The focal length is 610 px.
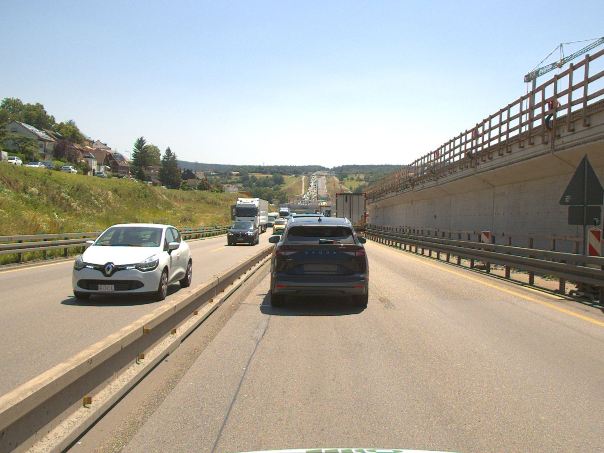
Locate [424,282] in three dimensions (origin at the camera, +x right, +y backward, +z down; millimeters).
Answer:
(3165, -15670, 1392)

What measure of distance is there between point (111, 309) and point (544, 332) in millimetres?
7169

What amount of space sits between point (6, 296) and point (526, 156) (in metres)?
19.1

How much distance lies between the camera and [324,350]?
7.36 m

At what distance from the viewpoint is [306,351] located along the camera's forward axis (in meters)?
7.35

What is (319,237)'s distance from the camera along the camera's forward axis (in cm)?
1048

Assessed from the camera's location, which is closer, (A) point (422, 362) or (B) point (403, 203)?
(A) point (422, 362)

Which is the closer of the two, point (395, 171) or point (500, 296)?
point (500, 296)

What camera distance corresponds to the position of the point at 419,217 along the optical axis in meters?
53.9

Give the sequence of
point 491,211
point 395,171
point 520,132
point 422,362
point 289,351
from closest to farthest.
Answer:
point 422,362, point 289,351, point 520,132, point 491,211, point 395,171

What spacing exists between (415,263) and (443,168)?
53.5 ft

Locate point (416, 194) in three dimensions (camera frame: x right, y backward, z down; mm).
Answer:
(9984, -52901, -2621)

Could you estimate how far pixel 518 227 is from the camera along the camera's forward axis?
27503mm

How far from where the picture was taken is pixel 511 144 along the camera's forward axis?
1004 inches

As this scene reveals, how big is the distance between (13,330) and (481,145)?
2506 cm

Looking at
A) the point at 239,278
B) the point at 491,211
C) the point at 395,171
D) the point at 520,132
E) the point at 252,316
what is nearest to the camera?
the point at 252,316

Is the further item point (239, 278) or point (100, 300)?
point (239, 278)

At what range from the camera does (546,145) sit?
21806 millimetres

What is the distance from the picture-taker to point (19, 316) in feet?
32.4

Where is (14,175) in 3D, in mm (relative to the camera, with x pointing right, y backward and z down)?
(-24146, -51975, -4089)

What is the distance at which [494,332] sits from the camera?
8689 millimetres

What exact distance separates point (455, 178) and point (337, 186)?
58.0 feet

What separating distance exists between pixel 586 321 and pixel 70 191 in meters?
61.7
